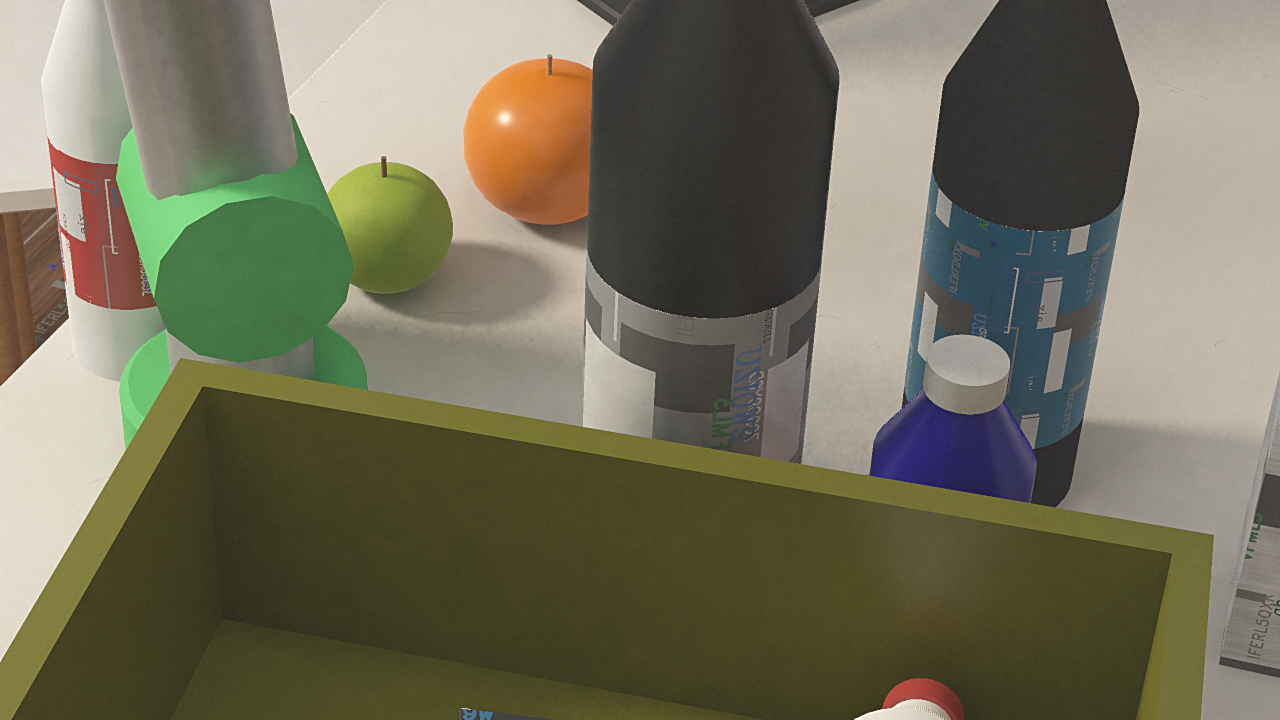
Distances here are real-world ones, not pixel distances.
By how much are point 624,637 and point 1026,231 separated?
0.717 feet

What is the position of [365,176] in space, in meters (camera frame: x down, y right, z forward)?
(-0.083, -0.124, 1.186)

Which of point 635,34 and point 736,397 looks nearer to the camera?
point 635,34

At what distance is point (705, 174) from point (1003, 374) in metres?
0.131

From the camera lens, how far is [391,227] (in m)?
1.173

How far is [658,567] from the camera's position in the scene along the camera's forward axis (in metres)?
0.966

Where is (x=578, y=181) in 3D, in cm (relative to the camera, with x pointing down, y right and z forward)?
(-8.3, -2.9, 121.8)

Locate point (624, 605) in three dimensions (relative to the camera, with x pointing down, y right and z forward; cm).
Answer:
(9.2, -0.6, 98.1)

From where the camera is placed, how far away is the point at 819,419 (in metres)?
1.150

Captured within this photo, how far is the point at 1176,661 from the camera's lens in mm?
867

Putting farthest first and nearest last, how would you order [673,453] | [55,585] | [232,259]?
[232,259] > [673,453] > [55,585]

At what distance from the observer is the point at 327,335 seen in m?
1.127

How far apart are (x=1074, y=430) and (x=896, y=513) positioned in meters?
0.188

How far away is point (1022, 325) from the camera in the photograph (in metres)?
1.035

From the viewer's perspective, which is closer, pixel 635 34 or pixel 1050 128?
pixel 635 34

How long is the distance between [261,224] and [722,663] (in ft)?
0.797

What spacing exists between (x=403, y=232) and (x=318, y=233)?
0.157 metres

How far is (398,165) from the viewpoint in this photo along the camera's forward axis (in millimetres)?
1196

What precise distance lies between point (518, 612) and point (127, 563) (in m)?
0.158

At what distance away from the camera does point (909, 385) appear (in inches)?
43.06

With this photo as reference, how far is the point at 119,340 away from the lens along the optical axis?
113.8 cm

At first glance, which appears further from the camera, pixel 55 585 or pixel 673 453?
pixel 673 453

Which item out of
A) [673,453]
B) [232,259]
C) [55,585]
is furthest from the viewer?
[232,259]
